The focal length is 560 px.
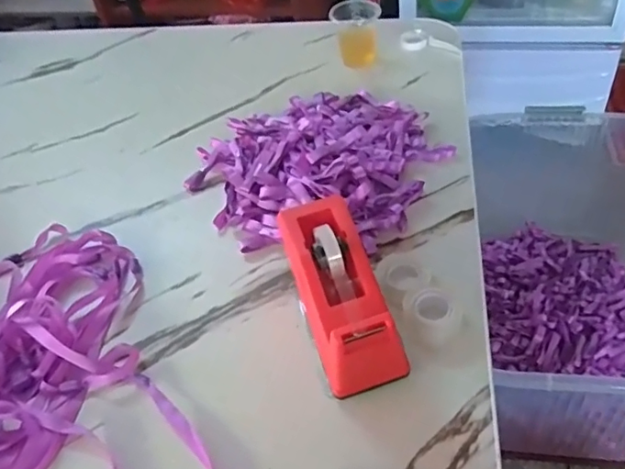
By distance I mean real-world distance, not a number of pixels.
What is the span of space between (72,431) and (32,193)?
31.3 centimetres

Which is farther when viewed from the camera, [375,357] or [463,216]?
[463,216]

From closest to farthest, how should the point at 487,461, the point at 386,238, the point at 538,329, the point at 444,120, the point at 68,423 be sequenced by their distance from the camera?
the point at 487,461
the point at 68,423
the point at 386,238
the point at 444,120
the point at 538,329

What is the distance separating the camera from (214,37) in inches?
33.89

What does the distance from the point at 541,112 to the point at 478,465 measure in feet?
2.164

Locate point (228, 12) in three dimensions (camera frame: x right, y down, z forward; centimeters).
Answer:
(-24.1, -64.9, 167.1)

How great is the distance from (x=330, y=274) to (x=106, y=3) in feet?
5.443

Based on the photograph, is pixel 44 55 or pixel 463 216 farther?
pixel 44 55

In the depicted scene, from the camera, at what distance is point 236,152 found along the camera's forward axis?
61.7cm

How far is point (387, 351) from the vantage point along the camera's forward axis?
387 millimetres

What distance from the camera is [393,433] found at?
1.278 feet

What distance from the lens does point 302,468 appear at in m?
0.383

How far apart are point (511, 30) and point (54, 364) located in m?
1.555

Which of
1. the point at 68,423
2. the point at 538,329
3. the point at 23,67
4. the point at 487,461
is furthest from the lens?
the point at 23,67

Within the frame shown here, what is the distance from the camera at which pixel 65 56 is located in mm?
871

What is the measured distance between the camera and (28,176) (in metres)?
0.660

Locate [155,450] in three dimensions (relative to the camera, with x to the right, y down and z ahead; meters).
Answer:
(-0.110, 0.152, 0.396)

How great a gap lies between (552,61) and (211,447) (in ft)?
5.179

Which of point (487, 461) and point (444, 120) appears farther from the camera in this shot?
point (444, 120)

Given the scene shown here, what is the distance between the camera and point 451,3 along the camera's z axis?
4.873 feet

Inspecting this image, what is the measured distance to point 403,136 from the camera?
60.2cm

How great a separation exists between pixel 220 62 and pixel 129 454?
22.71 inches

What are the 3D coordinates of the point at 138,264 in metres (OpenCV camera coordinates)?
(-0.164, 0.029, 0.541)
